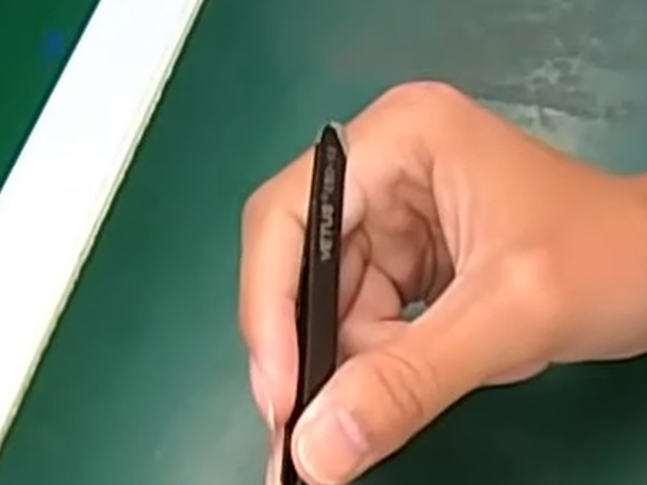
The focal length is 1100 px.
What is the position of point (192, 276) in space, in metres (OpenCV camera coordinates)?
(-0.045, 0.012, 0.378)

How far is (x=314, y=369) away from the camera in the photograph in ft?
0.840

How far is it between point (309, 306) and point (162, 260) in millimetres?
133

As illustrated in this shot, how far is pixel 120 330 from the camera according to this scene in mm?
366

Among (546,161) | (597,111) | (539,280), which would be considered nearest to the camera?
(539,280)

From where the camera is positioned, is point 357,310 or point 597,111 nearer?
point 357,310

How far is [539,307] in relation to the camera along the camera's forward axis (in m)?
0.250

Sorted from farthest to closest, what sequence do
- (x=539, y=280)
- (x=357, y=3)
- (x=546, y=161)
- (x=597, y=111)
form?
(x=357, y=3) > (x=597, y=111) > (x=546, y=161) > (x=539, y=280)

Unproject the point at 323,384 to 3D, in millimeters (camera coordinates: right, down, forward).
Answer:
(0, 33, 254)

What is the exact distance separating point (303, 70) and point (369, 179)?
0.166 m

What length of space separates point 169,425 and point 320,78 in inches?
5.85

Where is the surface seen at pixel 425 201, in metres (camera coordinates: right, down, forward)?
(0.026, -0.011, 0.279)

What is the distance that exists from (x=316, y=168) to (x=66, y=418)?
0.138m

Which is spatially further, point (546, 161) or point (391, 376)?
point (546, 161)

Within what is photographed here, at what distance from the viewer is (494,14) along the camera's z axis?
16.88 inches

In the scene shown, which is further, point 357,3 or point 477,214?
point 357,3

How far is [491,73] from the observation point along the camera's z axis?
0.413 metres

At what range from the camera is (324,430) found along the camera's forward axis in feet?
0.808

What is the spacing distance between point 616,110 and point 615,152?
16 mm

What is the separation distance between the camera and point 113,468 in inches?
13.39

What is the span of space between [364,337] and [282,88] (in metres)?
0.159

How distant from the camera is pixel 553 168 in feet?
0.916

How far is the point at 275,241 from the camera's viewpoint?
10.17 inches
